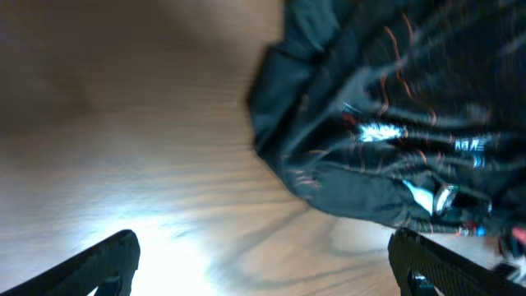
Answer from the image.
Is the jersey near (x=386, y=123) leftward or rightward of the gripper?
right
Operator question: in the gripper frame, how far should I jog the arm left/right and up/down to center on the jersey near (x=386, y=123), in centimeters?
right by 12.3 cm, down by 2.3 cm
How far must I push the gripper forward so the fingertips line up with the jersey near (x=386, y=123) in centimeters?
18.0 cm
